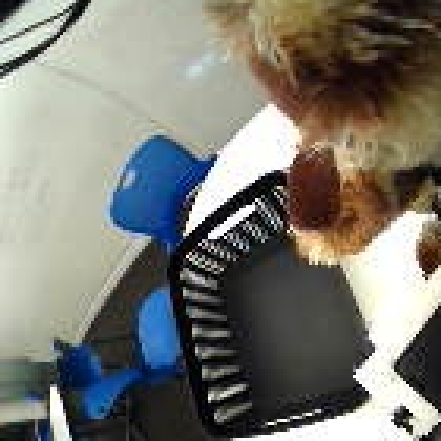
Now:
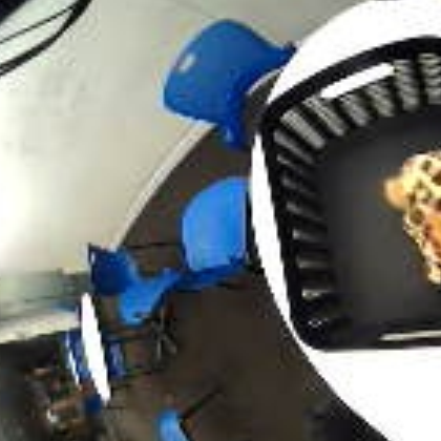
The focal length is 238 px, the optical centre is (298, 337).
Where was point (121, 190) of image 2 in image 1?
[84, 284]
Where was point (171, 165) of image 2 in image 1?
[130, 261]
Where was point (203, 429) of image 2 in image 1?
out of view
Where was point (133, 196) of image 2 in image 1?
[96, 290]
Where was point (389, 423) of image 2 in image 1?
out of view
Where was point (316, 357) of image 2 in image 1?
out of view
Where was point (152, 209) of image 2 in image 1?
[114, 303]
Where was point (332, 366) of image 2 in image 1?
out of view
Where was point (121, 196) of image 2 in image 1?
[84, 290]
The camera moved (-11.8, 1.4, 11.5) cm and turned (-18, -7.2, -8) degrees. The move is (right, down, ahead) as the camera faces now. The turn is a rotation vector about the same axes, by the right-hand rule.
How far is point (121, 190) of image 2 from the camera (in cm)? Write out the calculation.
Match in image 1: (84, 284)
Lens distortion: too large to triangulate
Depth ≈ 191.3 cm
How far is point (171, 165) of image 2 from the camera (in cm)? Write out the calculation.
Match in image 1: (130, 261)
Lens distortion: too large to triangulate
Depth ≈ 188.3 cm
